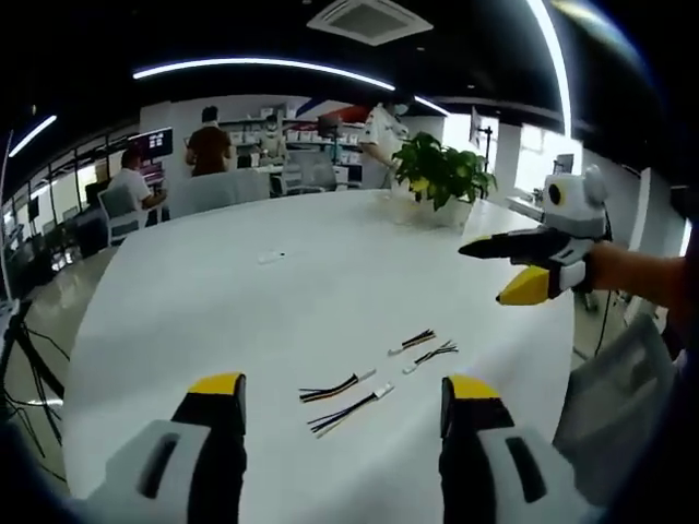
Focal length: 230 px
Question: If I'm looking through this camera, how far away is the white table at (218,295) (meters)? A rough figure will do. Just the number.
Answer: 0.36

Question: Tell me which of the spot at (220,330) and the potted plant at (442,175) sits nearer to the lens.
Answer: spot at (220,330)

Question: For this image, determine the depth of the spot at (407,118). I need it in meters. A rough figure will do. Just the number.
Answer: 5.82

